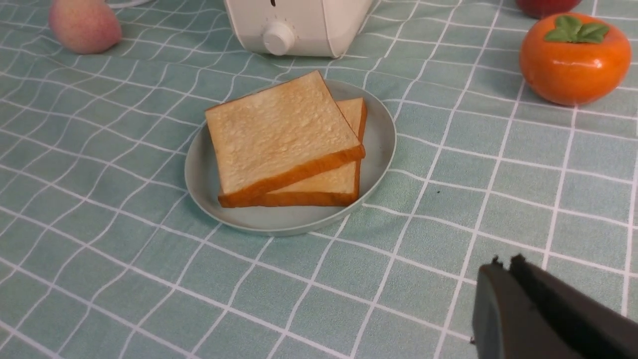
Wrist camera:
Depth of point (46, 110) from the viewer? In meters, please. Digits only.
0.527
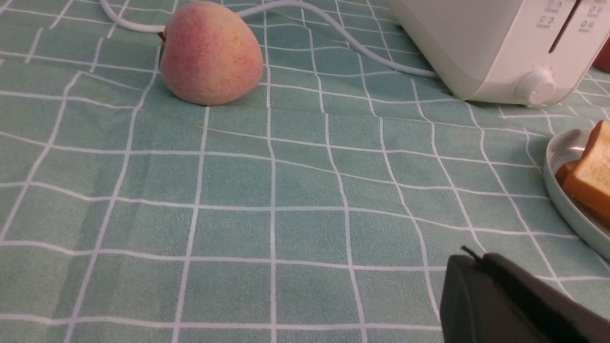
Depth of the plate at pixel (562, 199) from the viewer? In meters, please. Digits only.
0.319
